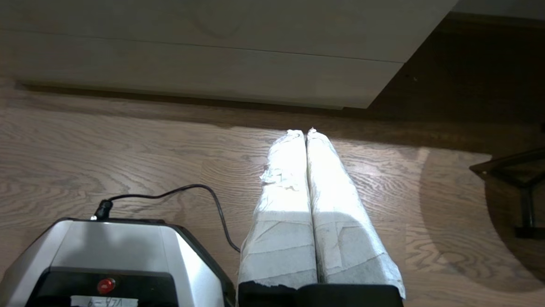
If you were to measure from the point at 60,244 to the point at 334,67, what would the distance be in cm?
64.9

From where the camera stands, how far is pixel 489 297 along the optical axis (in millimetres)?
776

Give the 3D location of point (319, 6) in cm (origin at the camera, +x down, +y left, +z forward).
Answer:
(-21.7, -6.9, 44.4)

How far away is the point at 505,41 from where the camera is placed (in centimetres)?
93.4

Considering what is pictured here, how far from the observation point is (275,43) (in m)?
0.546

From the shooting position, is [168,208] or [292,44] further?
[168,208]

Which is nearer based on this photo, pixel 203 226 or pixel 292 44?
pixel 292 44

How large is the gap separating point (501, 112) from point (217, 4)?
890mm

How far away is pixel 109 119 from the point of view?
2.976 feet

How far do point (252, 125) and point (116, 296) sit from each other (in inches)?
21.30

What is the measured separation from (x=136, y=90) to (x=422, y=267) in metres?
0.933

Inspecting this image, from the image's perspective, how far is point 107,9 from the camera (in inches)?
19.90

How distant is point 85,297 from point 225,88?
0.539 m

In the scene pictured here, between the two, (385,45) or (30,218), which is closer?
(385,45)

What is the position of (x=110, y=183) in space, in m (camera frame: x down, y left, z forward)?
(0.088, 0.469, 0.863)

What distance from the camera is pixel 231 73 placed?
685 mm

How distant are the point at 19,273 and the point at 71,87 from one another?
1.903ft

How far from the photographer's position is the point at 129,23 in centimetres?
53.6

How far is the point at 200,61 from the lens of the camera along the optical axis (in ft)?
2.102

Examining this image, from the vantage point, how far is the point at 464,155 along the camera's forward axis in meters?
0.857

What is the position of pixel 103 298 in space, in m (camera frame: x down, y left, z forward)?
(0.275, 0.321, 0.560)
